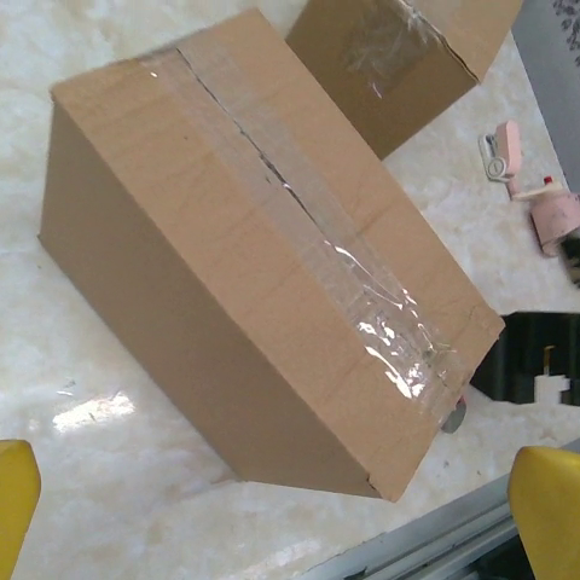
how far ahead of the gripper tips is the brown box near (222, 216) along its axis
Estimated 13.7 cm.

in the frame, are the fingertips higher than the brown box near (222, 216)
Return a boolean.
False.

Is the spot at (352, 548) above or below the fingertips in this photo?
The spot at (352, 548) appears below the fingertips in the photo.

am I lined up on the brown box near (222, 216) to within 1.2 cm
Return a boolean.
False

